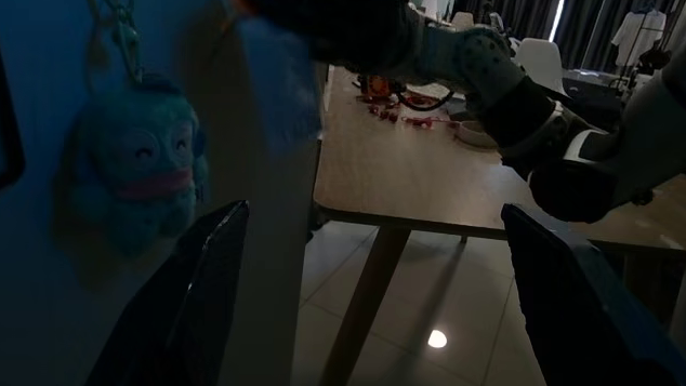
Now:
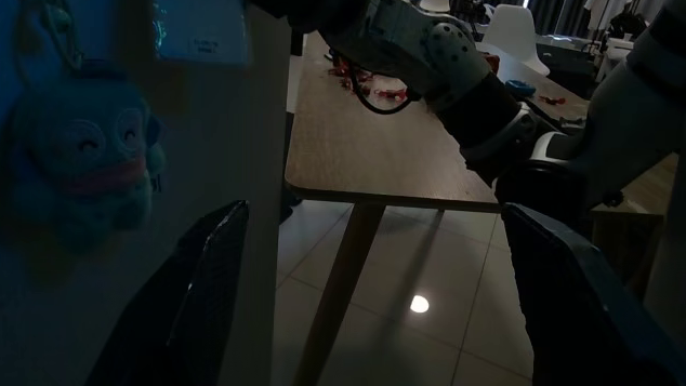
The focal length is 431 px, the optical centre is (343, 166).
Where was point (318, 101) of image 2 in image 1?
[346, 126]
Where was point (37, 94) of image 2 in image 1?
[102, 103]
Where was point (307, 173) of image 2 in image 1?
[336, 195]
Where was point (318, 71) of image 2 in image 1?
[346, 98]
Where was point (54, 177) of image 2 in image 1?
[111, 181]
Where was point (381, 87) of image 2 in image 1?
[408, 114]
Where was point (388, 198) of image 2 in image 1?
[415, 222]
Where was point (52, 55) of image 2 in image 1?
[116, 69]
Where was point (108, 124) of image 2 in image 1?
[163, 134]
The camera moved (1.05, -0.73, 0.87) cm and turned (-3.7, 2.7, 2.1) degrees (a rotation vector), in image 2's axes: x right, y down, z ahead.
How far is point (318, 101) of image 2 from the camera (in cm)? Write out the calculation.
In image 1: (346, 126)
Lens distortion: small
Without the rotation = (346, 126) rotated by (3.7, -2.7, -2.1) degrees = (324, 98)
Shift in x = 324 - 318 = 6 px, too small to triangulate
Estimated depth: about 80.6 cm
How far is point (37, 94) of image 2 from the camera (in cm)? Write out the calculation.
In image 1: (102, 103)
Lens distortion: small
Without the rotation = (102, 103) rotated by (3.7, -2.7, -2.1) degrees = (69, 82)
Shift in x = 69 - 37 = 32 px
Pixels from centre = 69 - 343 = -274 px
Depth = (focal length * move right - pixels from centre * move ahead) / shift = (431 * 1.05 - (-274) * 0.87) / 32 = (452.55 - (-238.38)) / 32 = 690.93 / 32 = 21.6 cm
